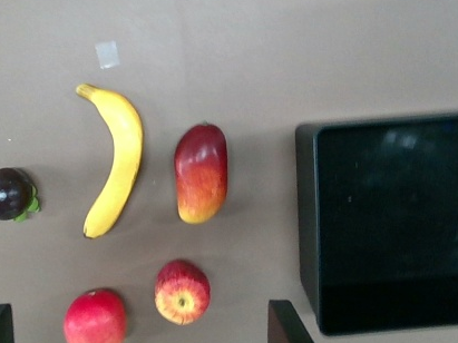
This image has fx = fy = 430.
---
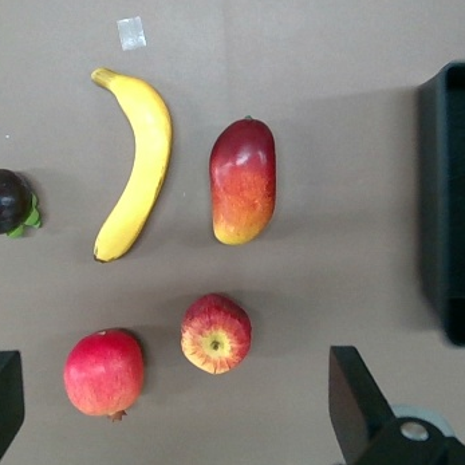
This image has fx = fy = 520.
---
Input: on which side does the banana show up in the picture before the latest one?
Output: left
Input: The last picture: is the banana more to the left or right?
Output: left
